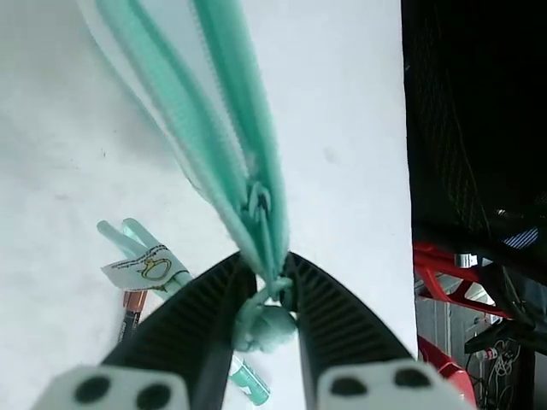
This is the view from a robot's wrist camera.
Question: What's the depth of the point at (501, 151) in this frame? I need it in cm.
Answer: Somewhere near 54.8 cm.

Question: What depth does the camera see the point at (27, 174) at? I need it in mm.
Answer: I'd estimate 258 mm.

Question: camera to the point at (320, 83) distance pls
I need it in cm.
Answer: Depth: 37.9 cm.

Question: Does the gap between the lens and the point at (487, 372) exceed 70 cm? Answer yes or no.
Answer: Yes

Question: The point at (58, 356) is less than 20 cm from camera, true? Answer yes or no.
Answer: No

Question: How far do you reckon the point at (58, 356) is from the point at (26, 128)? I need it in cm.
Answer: 16.2 cm or so.

